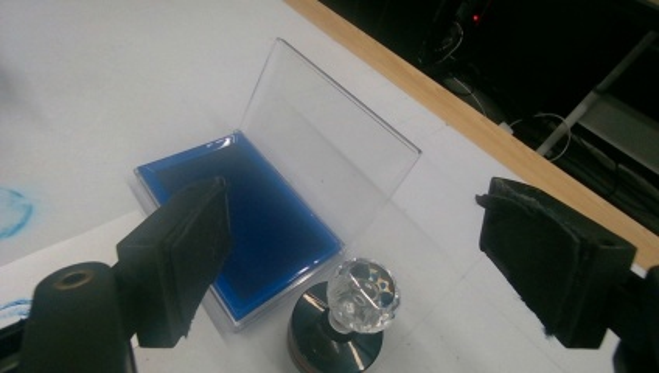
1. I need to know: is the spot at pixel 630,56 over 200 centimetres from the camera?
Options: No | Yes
No
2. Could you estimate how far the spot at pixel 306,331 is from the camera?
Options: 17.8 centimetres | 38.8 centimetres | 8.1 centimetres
17.8 centimetres
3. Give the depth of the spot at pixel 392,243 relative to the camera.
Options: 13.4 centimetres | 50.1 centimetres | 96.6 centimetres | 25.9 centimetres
25.9 centimetres
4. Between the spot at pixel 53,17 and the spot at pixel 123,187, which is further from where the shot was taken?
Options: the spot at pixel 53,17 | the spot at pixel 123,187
the spot at pixel 53,17
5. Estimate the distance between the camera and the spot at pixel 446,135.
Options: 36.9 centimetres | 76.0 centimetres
36.9 centimetres
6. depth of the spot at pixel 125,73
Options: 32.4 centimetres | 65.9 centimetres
32.4 centimetres
